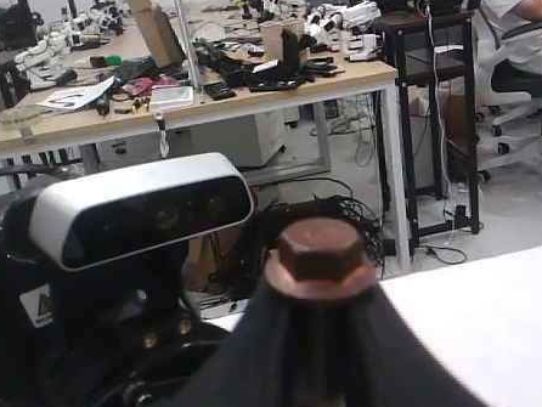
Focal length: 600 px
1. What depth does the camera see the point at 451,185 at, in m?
2.439 m
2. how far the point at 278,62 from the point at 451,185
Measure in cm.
105.8 cm
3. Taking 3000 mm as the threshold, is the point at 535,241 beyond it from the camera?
No
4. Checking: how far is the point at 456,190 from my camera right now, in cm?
242.4 cm
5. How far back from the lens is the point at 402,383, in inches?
3.2 in
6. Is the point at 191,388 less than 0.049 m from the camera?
No
